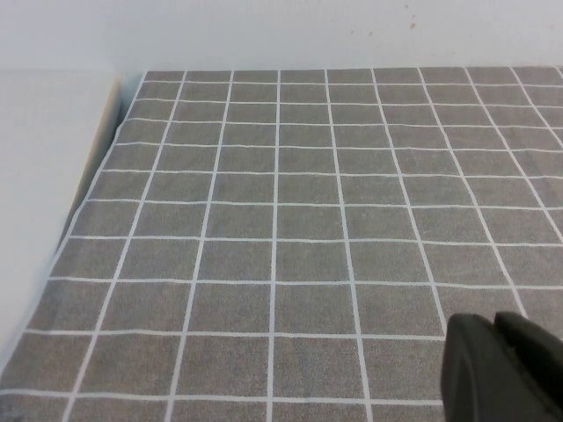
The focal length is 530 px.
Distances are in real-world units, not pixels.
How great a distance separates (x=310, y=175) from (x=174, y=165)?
11.0cm

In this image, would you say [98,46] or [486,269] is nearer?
[486,269]

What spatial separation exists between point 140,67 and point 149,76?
21 mm

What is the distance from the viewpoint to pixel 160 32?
541 mm

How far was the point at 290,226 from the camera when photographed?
371 mm

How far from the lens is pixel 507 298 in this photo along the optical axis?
1.055 feet

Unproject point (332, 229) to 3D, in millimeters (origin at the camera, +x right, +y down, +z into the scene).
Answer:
(38, 8, 369)

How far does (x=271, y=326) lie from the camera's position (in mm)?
302

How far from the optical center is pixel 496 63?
0.580m

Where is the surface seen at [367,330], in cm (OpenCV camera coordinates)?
(5.0, 6.4, 30.1)

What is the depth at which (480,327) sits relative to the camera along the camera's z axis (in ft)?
0.332

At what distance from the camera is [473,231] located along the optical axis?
369 mm

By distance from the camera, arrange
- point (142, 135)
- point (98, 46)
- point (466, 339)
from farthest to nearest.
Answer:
point (98, 46) > point (142, 135) > point (466, 339)

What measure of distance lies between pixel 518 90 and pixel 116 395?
0.475m

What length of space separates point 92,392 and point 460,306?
0.209 metres

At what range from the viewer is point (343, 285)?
1.074 feet

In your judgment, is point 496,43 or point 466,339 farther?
point 496,43

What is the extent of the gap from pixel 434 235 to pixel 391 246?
3.3 centimetres

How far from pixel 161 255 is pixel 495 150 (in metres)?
0.292

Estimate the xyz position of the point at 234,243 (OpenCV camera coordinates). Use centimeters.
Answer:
(-2.9, 1.7, 35.6)

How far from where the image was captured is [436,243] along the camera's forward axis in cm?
35.9

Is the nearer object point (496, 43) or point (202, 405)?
point (202, 405)

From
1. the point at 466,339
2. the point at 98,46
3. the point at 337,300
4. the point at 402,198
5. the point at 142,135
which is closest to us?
the point at 466,339
